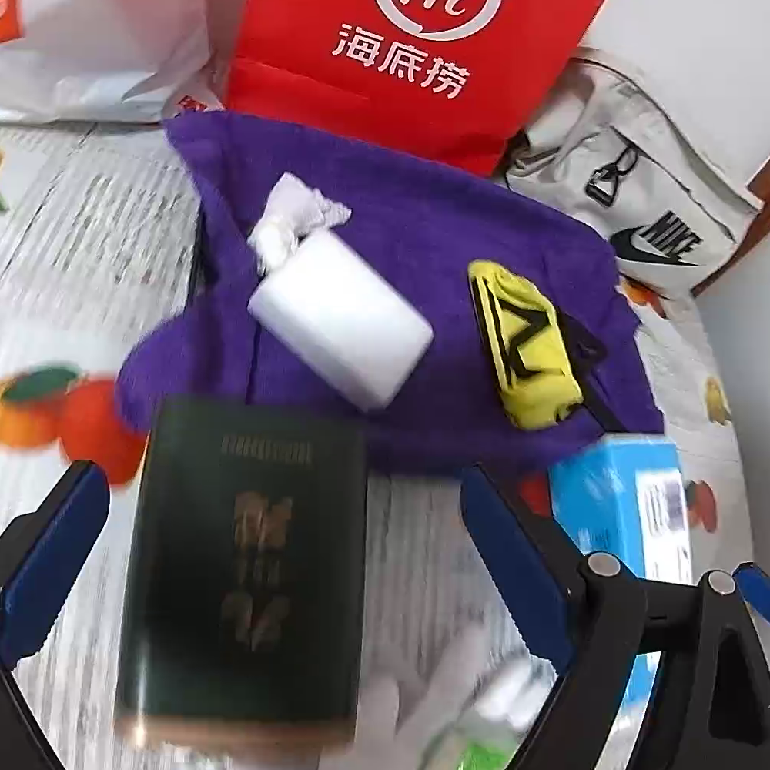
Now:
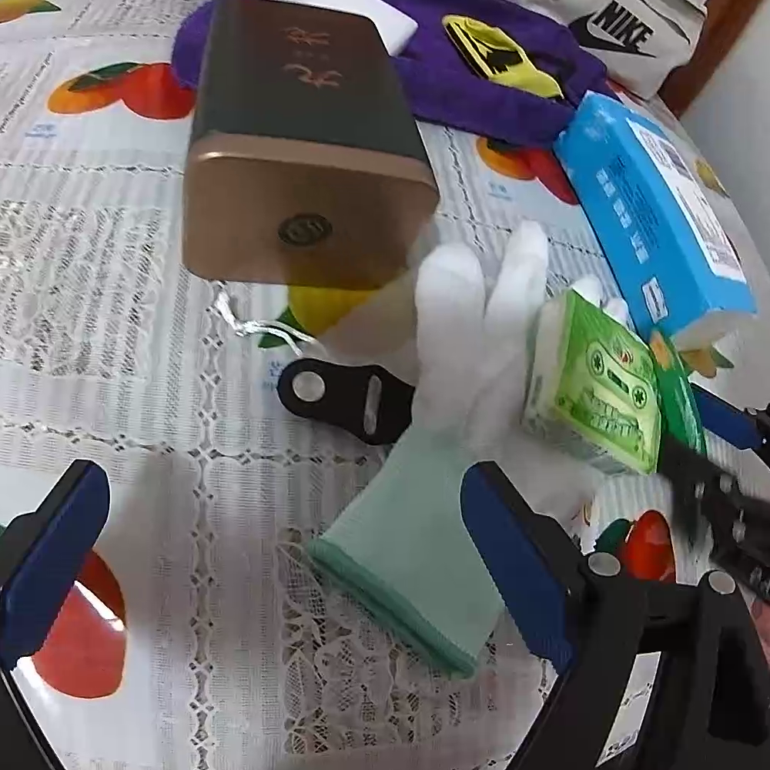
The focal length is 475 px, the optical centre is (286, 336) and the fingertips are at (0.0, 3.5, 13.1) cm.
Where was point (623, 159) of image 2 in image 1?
[611, 534]
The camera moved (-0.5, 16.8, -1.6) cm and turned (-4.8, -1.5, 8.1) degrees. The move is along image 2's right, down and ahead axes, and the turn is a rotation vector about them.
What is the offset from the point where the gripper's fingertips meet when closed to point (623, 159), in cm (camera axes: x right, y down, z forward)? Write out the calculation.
Same point in image 1: (611, 534)
Lens distortion: too large to triangulate
Depth ≈ 21.0 cm
Right of the camera ≈ 19.6 cm
Down from the camera ≈ -10.3 cm
From the fingertips = (right, down, depth) - fingertips = (19.6, -10.3, 21.0) - (0.0, 3.5, 13.1) = (19.6, -13.8, 7.9) cm
If I closed now, would that point be between the fingertips? no
